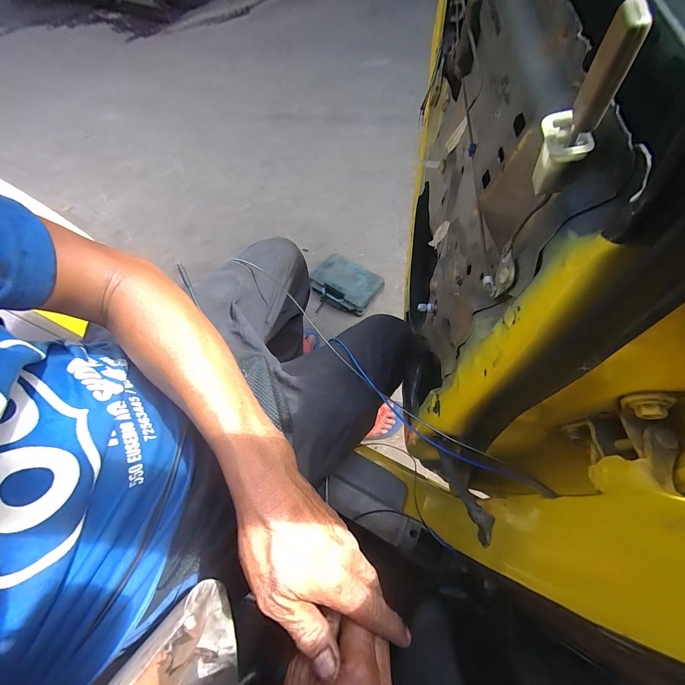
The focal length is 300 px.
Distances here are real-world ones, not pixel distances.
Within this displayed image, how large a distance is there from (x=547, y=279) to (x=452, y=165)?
0.367 m

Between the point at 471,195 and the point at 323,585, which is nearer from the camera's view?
the point at 323,585

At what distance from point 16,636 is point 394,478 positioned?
0.491 meters

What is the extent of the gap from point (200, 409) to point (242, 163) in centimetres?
162.6

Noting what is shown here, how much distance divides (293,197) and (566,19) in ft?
4.461

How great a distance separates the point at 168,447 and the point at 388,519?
0.378 metres

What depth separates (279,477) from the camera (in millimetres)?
230

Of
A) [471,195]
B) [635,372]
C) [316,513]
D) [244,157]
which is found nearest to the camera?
[635,372]

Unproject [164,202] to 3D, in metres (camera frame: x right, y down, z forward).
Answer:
(-0.838, -0.662, 1.399)

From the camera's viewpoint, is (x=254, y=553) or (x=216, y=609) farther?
(x=216, y=609)

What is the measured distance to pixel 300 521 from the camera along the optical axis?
0.219 metres

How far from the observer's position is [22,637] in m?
0.157

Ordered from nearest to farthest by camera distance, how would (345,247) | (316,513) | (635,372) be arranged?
(635,372) → (316,513) → (345,247)

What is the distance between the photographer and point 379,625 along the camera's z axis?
0.731 ft

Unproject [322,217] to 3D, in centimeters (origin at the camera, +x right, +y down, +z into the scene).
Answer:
(-8.7, -55.5, 131.4)

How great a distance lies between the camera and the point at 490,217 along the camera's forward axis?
23.9 cm

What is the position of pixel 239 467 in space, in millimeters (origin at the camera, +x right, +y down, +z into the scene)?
(-77, 94, 222)

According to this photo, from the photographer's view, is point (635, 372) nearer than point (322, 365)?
Yes

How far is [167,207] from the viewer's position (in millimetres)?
1385

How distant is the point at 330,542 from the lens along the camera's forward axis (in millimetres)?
224

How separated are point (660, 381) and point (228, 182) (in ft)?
5.542

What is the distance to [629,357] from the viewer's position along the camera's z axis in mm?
166

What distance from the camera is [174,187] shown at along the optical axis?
145.5cm
